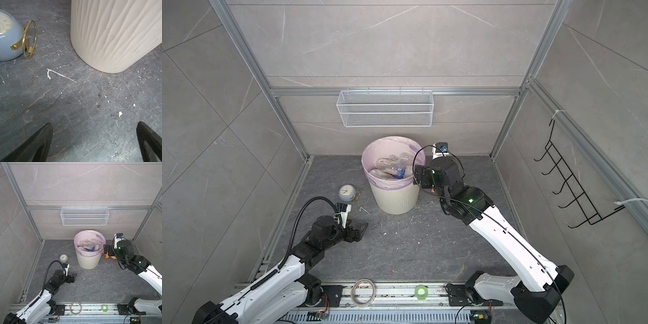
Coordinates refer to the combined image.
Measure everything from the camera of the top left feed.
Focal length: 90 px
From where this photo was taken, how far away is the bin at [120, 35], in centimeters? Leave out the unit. 13.5
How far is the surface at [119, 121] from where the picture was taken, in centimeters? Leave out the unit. 20.2
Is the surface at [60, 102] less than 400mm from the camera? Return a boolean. True
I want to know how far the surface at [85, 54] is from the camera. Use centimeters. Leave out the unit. 22.1
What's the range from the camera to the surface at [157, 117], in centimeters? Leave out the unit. 22.4
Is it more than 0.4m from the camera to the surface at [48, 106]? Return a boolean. False
